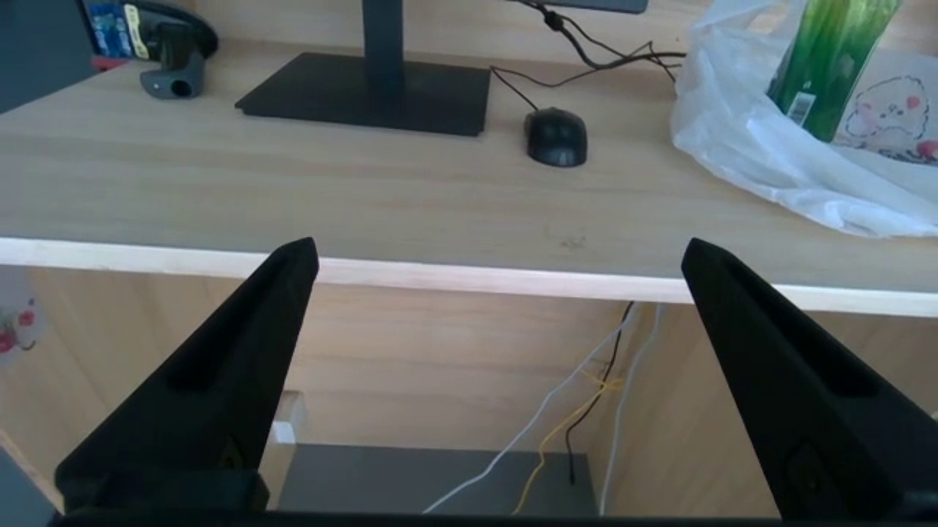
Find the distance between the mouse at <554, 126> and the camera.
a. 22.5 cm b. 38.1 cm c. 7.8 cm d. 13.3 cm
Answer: b
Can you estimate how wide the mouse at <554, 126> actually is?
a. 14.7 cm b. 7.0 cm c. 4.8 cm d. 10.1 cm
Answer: c
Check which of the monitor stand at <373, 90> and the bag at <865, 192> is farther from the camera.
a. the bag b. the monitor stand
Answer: b
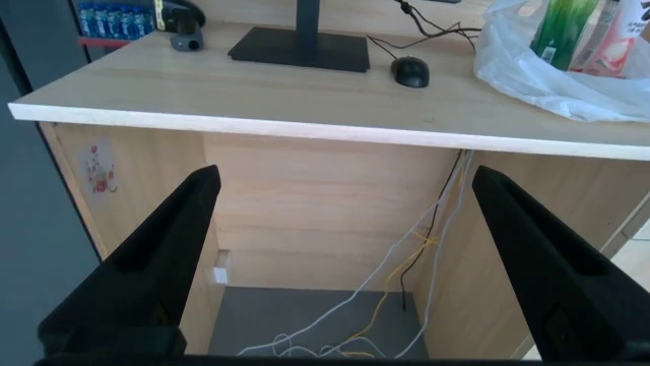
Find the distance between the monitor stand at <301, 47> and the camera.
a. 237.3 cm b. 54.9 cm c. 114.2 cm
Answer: b
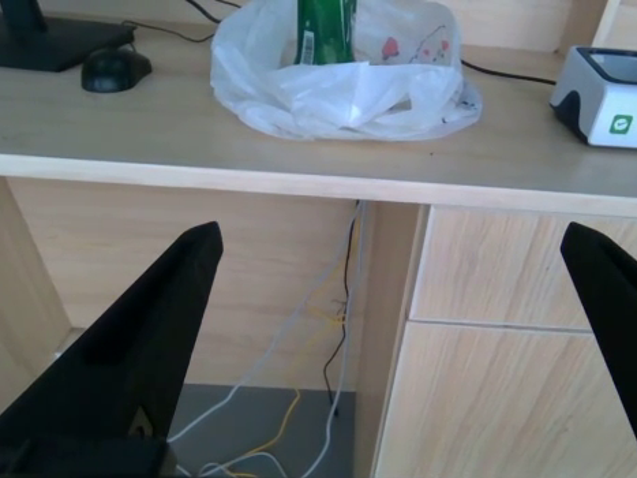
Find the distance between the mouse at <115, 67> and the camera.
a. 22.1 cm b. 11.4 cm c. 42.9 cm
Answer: c
